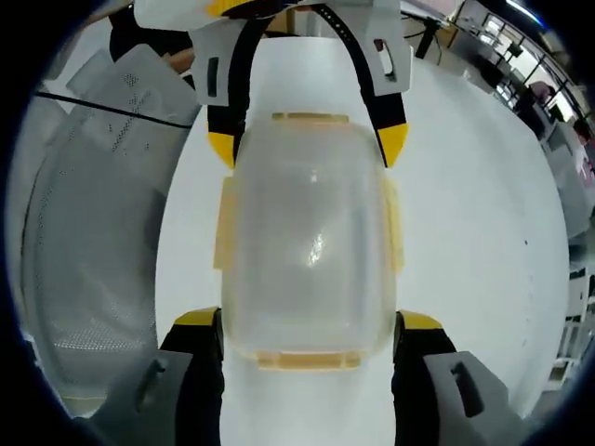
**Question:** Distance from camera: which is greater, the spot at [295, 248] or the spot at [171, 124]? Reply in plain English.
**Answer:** The spot at [171, 124] is deeper.

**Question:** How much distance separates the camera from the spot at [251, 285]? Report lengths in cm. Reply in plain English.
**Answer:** The spot at [251, 285] sits about 11.9 cm away.

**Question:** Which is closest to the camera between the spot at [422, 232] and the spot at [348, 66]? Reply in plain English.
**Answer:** The closer one is the spot at [422, 232].

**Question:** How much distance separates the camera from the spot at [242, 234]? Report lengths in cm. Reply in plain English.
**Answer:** Around 12.4 cm.

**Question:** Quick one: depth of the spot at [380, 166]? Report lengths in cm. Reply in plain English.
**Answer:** Roughly 14.1 cm from the viewpoint.

